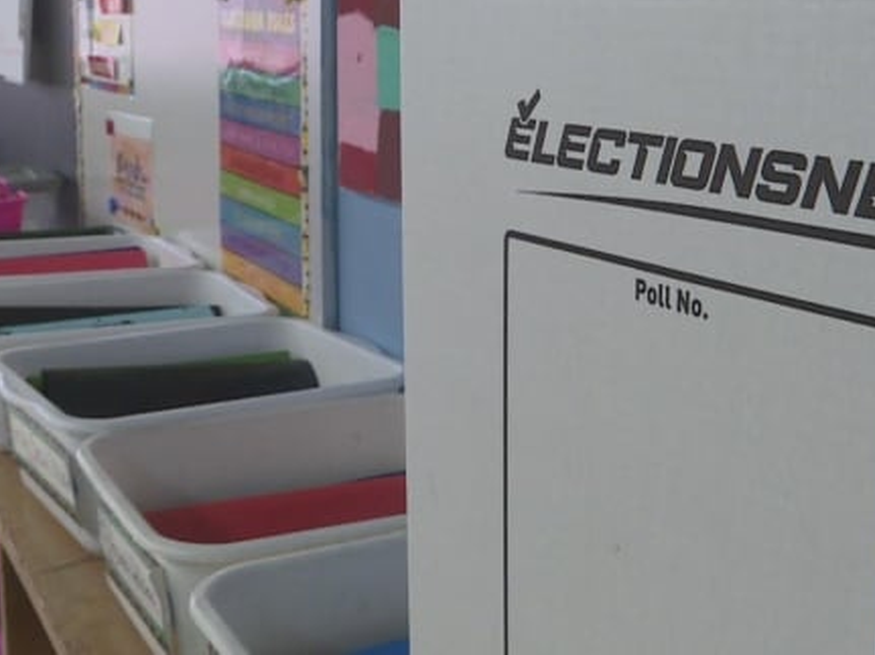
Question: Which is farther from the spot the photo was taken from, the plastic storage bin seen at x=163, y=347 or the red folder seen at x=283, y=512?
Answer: the plastic storage bin

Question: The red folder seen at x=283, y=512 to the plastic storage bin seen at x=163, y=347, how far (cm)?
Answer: roughly 40.0 centimeters

